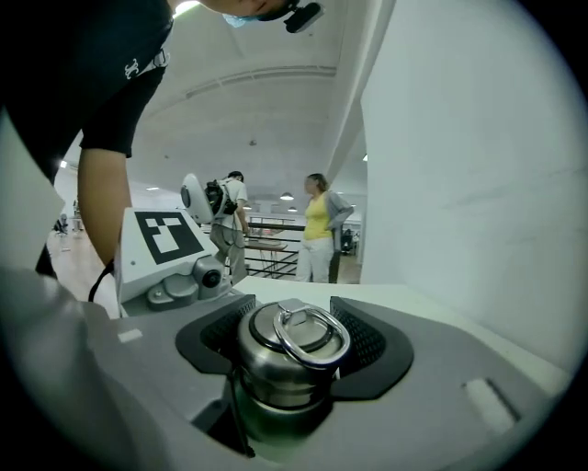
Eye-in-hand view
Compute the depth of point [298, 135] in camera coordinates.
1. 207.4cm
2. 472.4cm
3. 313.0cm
3
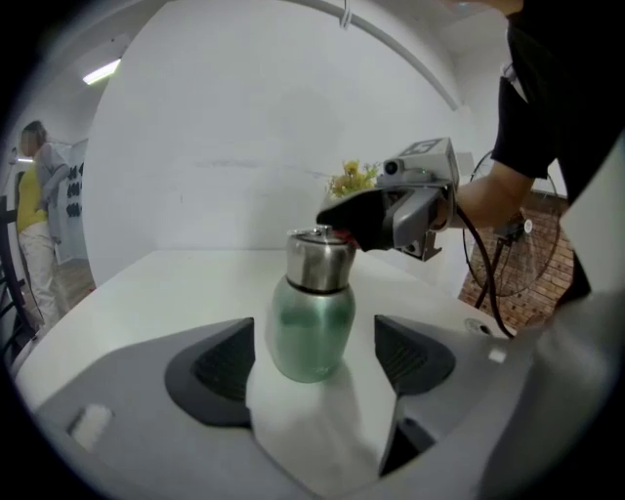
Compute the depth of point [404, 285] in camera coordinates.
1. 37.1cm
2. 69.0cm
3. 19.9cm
1
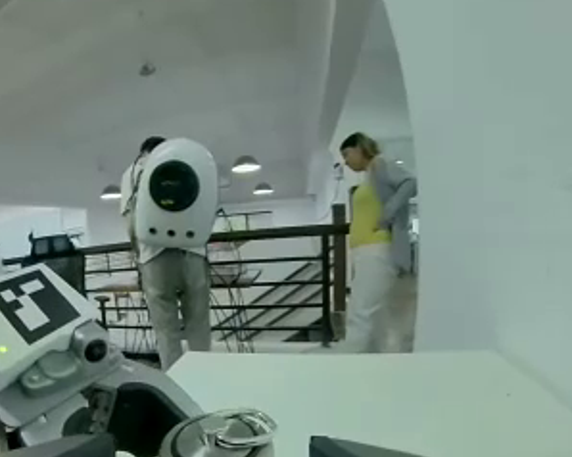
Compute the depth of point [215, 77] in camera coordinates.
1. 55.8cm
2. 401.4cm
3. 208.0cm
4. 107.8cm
2
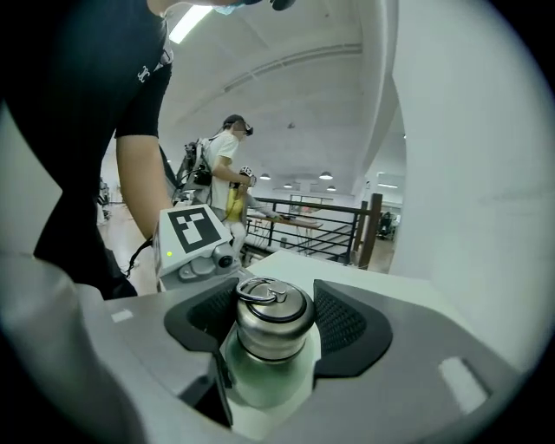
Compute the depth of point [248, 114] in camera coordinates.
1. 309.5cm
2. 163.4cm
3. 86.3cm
1
